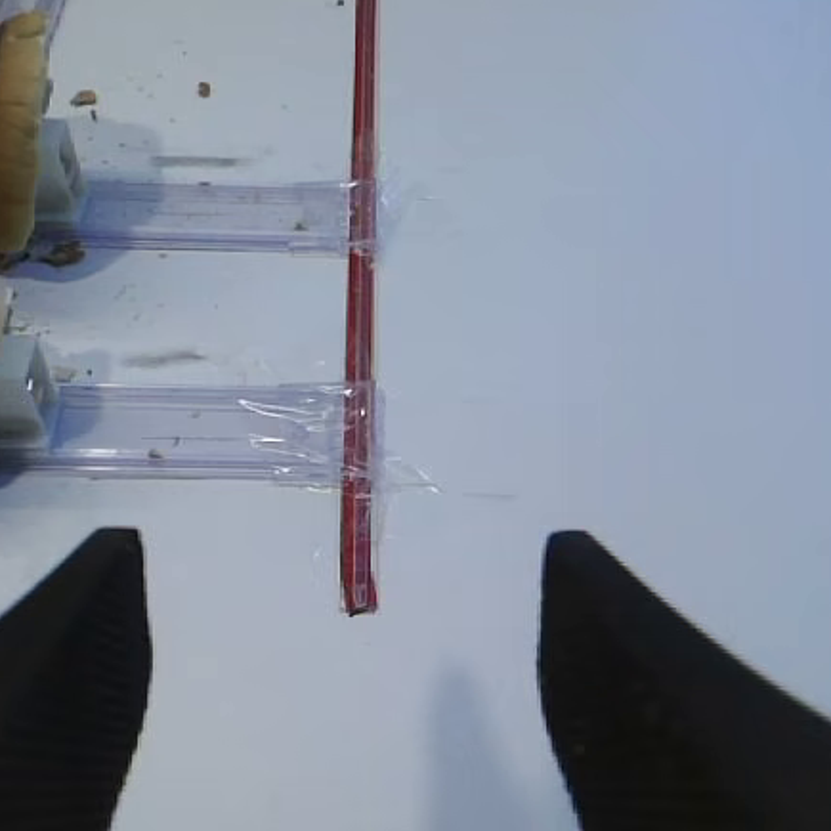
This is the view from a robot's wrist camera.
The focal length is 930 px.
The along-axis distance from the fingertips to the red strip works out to 29 cm.
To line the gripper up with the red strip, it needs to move 1 cm right.
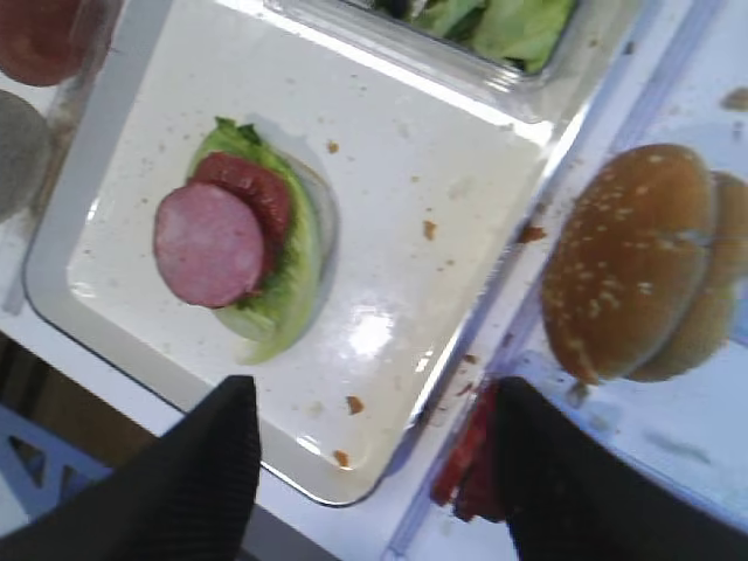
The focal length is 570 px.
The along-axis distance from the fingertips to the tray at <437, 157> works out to 20 cm.
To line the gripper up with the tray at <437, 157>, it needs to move 3 cm right.
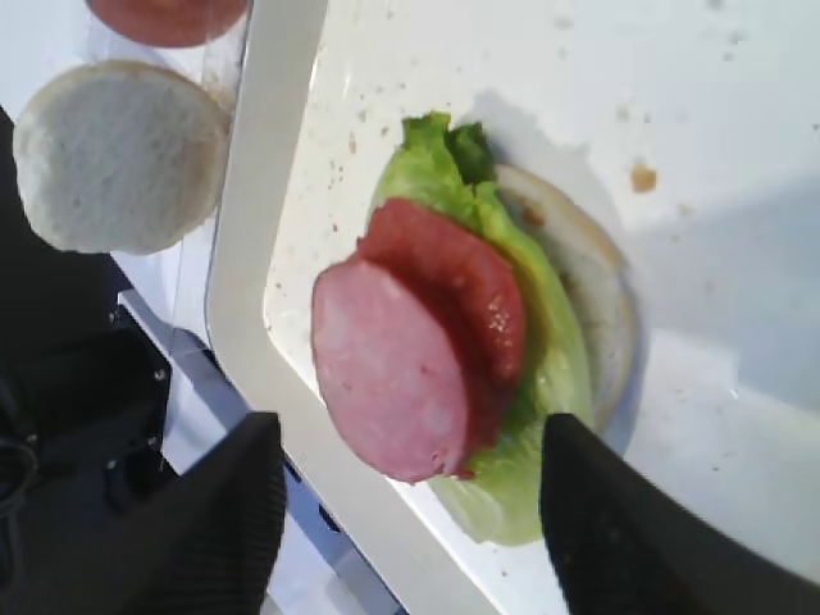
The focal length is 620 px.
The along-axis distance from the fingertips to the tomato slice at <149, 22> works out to 15 cm.
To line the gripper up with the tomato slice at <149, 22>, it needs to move 10 cm left.
